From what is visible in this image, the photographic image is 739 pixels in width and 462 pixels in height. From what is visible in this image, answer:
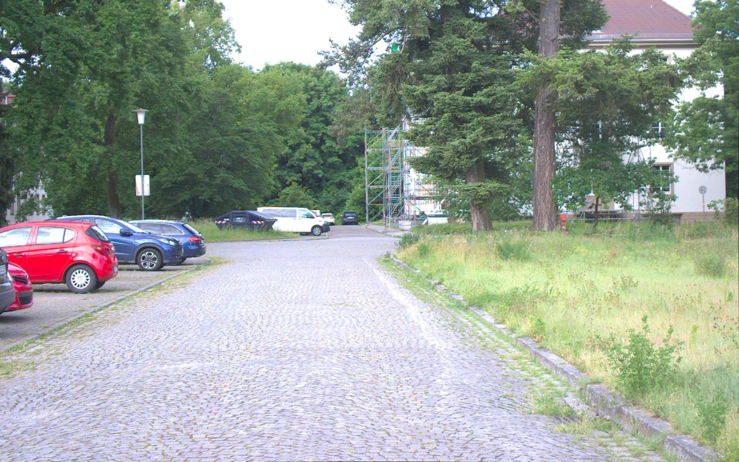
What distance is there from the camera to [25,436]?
31.9ft

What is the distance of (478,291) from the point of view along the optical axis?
22934 mm

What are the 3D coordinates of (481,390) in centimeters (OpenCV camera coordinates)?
(101, 144, 1163)

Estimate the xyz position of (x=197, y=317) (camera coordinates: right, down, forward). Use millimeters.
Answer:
(-2478, 1331, 19304)

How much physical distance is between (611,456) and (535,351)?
5919mm

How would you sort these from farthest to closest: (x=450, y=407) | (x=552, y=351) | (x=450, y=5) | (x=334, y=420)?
(x=450, y=5) > (x=552, y=351) > (x=450, y=407) > (x=334, y=420)

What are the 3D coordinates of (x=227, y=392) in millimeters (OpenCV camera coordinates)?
(-1208, 1429, 11422)

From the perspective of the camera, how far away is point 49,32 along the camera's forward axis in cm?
5512

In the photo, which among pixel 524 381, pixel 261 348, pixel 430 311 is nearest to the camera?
pixel 524 381

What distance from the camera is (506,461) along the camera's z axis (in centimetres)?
823

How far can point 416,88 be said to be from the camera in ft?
159

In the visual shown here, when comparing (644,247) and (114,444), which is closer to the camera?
(114,444)

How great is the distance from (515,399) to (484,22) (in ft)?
126

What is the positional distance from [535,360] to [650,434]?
483 cm

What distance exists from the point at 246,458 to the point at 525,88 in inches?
1640

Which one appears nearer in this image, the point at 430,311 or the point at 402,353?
the point at 402,353

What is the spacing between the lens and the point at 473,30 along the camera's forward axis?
48462 millimetres

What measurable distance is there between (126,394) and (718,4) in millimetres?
69260

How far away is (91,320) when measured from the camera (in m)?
20.5

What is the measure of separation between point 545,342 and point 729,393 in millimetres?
5400

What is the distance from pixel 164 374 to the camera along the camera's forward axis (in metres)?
13.1

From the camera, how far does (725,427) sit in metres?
7.98

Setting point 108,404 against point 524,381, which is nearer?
point 108,404
